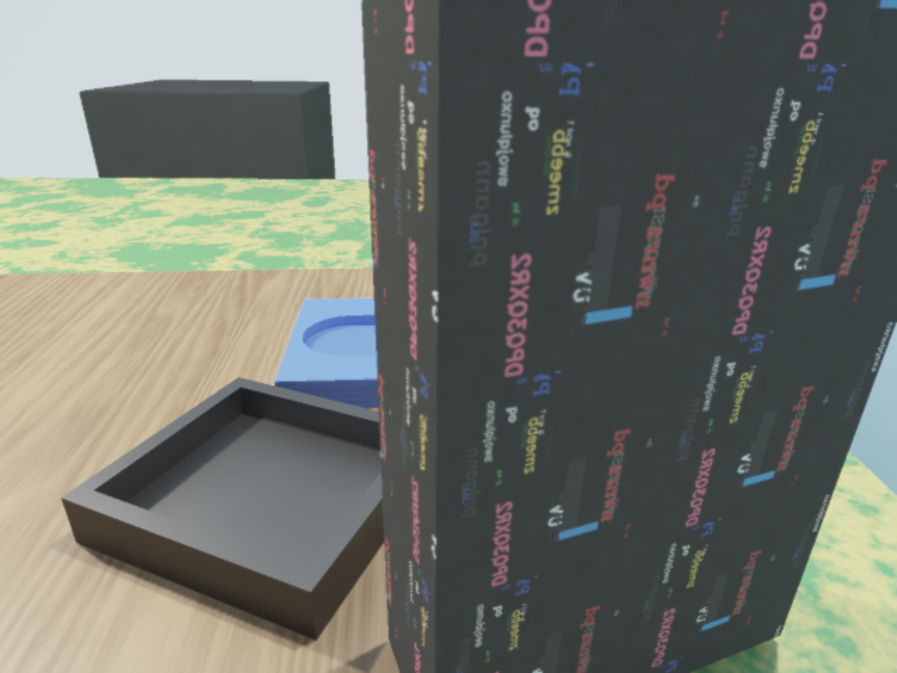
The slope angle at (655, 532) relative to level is 90 degrees.
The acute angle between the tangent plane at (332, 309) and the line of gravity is 90 degrees.
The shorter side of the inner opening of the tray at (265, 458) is 78 mm.
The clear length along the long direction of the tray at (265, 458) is 88 mm.
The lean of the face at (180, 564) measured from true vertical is 0 degrees.
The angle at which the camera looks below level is 26 degrees.
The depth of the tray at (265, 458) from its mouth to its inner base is 14 mm.
